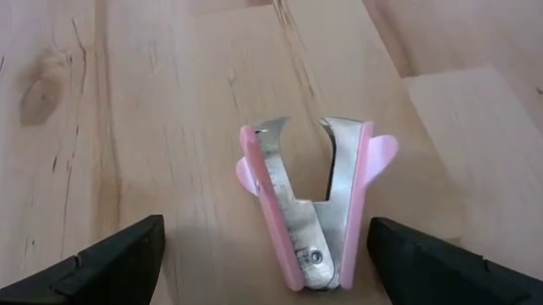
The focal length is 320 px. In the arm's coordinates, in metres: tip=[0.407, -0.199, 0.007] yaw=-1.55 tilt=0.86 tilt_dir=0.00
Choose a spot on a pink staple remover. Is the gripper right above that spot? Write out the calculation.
Pink staple remover: at (314, 207)
Going straight down, the gripper lands at: (269, 237)
Offset right in the image ≈ 0.012 m
Offset up in the image ≈ 0.004 m
Image right, in the arm's axes = (cos(yaw), sin(yaw)) = (cos(-1.55), sin(-1.55)) = (0.021, -1.000)
Image up, in the arm's axes = (-sin(yaw), cos(yaw)) = (1.000, 0.021)
Move = offset right × image right + offset up × image up = 0.012 × (0.021, -1.000) + 0.004 × (1.000, 0.021) = (0.004, -0.012) m
Goal = tip + move = (0.407, -0.199) + (0.004, -0.012) = (0.411, -0.211) m
Length of the move = √(0.004² + (-0.012)²) = 0.013 m
Lined up (within 0.02 m)? 0.013 < 0.02, so yes
